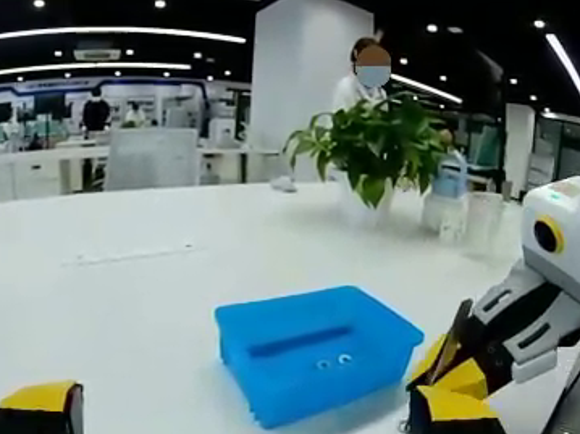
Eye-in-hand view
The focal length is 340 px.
In camera coordinates, the spot at pixel column 493, row 205 has a depth of 0.615 m.
The depth of the spot at pixel column 419, row 171 is 0.768 m.
Between the spot at pixel column 328, row 228 and the spot at pixel column 31, row 181, the distance is 2.270 m.
Judging by eye, the spot at pixel column 319, row 36 is 2.948 m from the camera.
Between the spot at pixel column 309, row 196 and the potted green plant seen at column 370, row 144, the one lying at greater depth is the spot at pixel column 309, row 196.
The spot at pixel column 183, row 36 has a depth from the camera of 4.368 m.
The camera is separated from the spot at pixel column 328, row 228 by 0.794 m.
